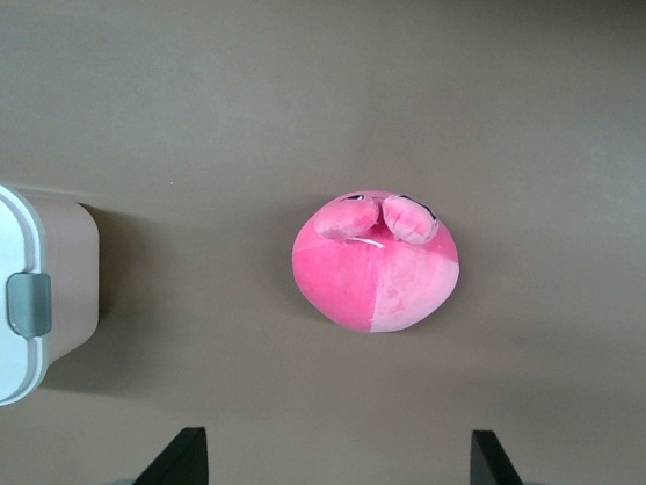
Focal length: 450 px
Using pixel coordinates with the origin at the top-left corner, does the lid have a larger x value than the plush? no
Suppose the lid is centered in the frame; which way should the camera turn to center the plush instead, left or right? right
